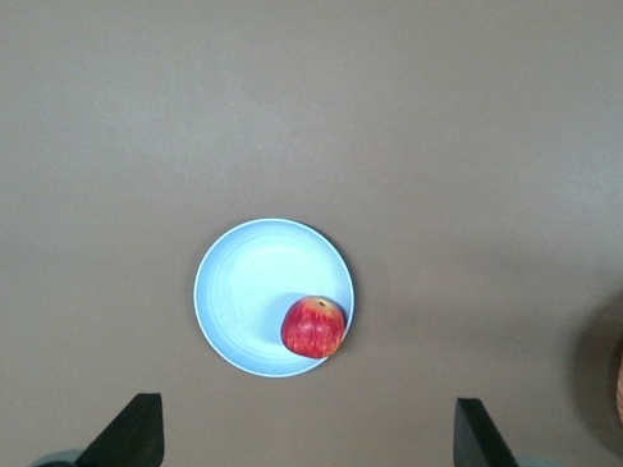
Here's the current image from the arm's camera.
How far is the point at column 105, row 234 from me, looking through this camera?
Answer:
Its depth is about 66 centimeters.
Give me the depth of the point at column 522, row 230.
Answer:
It's roughly 60 centimeters from the lens.
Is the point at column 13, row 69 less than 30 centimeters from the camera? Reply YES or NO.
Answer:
NO
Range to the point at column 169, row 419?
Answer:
Roughly 67 centimeters.
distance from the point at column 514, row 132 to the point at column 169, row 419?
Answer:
Straight line: 58 centimeters.
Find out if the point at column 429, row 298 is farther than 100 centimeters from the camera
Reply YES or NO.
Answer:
NO
